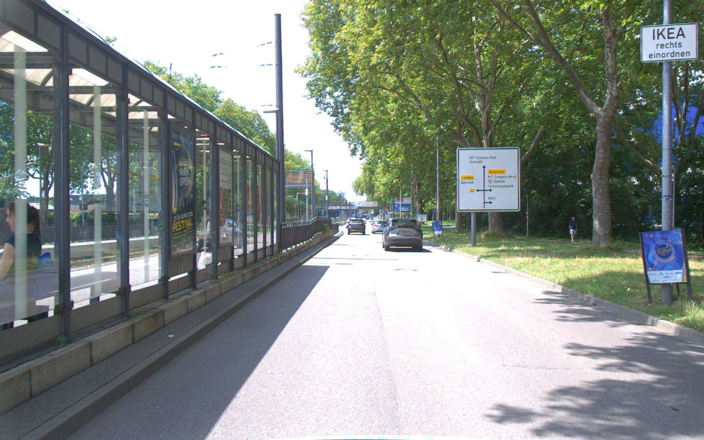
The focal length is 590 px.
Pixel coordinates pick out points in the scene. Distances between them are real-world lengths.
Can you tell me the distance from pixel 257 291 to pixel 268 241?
5317mm

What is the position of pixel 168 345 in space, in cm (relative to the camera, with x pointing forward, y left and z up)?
(641, 204, -133)

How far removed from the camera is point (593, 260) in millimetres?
18315

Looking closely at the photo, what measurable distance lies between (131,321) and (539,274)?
37.7 ft

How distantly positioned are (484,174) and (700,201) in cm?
1477

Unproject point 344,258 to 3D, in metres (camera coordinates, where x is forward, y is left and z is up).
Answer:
(22.95, 0.53, -1.55)

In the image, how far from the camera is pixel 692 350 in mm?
7178

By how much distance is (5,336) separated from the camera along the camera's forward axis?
14.8 ft

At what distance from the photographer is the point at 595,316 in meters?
9.62

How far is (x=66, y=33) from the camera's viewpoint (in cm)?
533

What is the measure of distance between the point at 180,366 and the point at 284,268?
34.8 feet

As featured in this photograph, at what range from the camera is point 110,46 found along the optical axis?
22.2 feet

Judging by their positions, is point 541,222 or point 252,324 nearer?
point 252,324

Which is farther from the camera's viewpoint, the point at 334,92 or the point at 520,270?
the point at 334,92

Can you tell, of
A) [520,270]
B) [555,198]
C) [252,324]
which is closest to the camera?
[252,324]

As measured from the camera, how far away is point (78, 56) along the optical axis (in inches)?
222

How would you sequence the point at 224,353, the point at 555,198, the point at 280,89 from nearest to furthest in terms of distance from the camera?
the point at 224,353 → the point at 280,89 → the point at 555,198

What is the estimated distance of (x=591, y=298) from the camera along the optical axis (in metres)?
11.7

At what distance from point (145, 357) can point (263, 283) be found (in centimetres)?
675

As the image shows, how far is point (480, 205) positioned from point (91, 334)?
88.7ft

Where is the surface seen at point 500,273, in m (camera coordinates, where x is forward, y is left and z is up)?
(17.31, -4.16, -1.60)

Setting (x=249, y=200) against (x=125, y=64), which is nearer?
(x=125, y=64)

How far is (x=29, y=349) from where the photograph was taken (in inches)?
187
